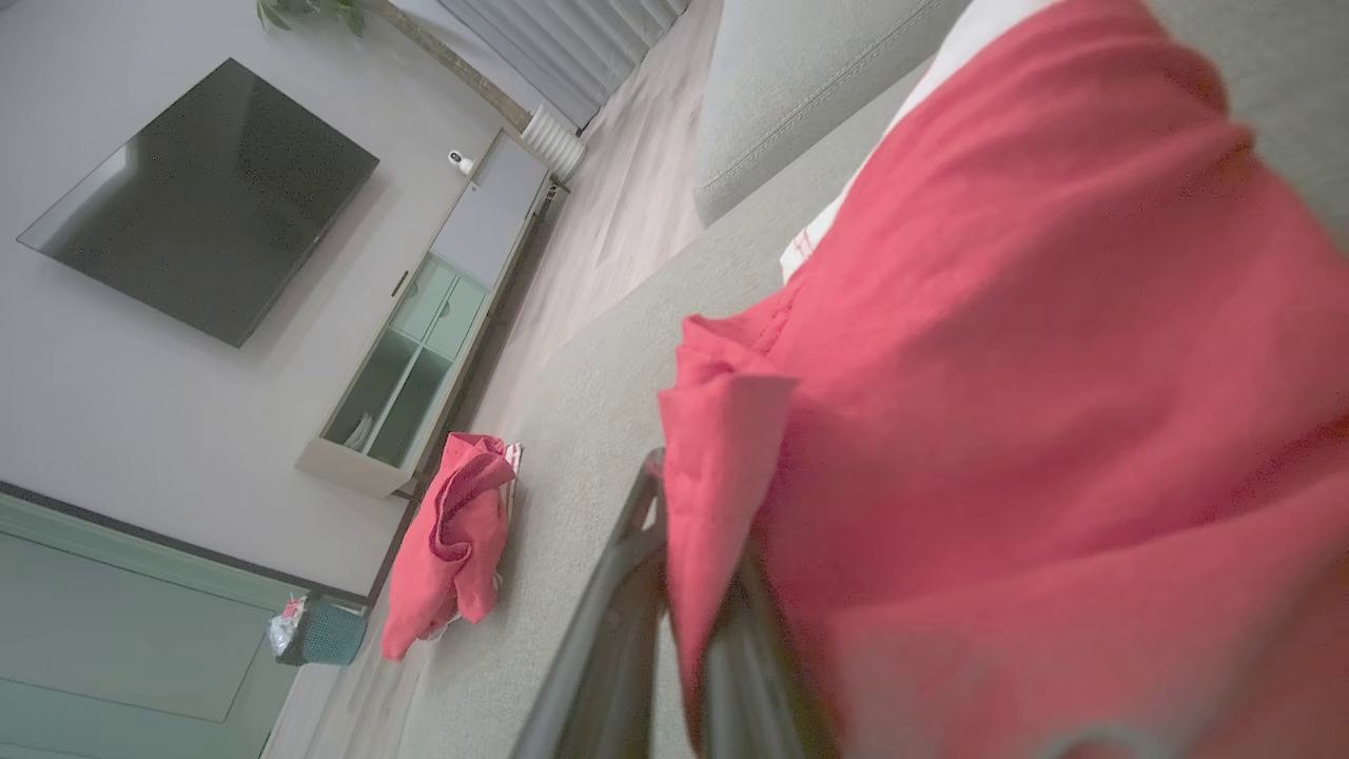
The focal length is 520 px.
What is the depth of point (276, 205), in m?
2.222
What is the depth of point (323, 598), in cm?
202.1
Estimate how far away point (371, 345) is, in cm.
207.6
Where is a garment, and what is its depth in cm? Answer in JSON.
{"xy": [451, 546], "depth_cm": 34.4}
